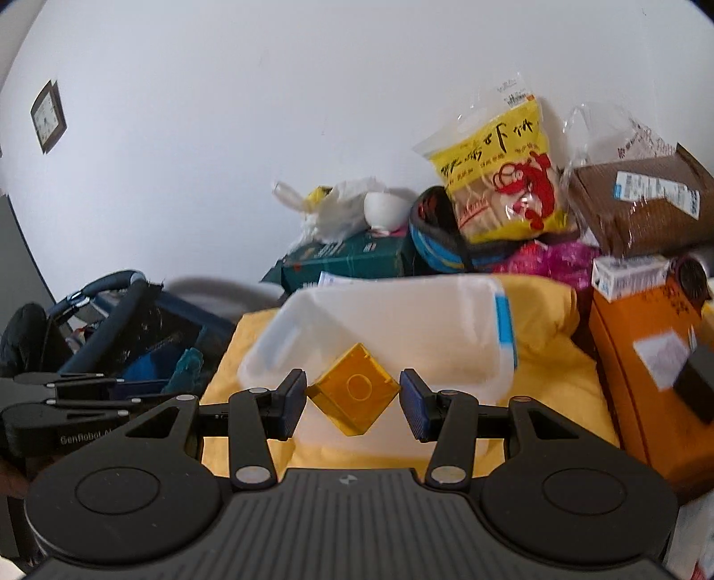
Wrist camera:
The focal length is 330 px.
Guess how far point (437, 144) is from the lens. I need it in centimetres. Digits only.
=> 62.5
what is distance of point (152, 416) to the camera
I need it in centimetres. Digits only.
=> 7.4
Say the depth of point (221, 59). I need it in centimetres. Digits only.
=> 62.3
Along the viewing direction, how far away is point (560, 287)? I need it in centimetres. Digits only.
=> 39.2
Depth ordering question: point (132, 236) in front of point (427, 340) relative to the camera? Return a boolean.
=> false
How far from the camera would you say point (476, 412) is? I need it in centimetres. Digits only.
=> 8.3
